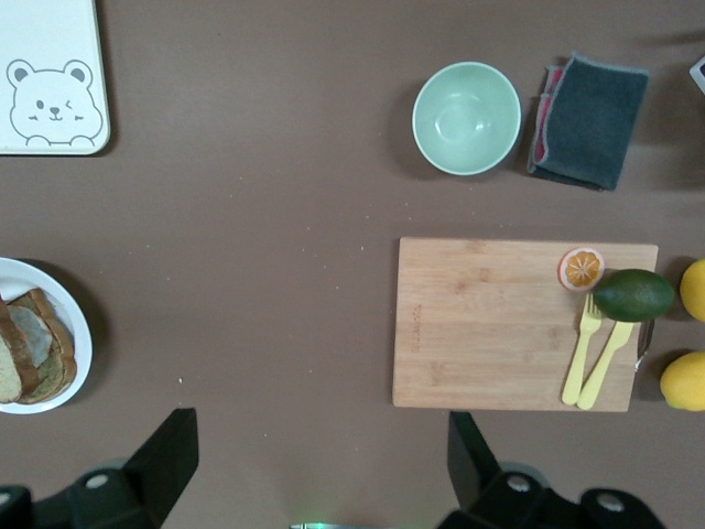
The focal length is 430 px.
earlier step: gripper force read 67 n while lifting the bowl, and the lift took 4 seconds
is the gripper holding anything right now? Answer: nothing, the jaws are open and empty
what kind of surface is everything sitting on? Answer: it's all on a plain brownish-grey tabletop with a few small specks on it.
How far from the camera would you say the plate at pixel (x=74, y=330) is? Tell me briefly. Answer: Somewhere near 56.9 cm.
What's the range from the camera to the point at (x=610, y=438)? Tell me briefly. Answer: 61.2 cm.
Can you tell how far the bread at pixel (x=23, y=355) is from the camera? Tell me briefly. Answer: Looks like 53.3 cm.
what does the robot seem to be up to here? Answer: probably handling or tidying kitchen items
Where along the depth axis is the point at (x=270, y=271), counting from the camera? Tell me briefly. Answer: Roughly 57.0 cm from the viewpoint.
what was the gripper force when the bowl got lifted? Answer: the gripper force was 67 n.
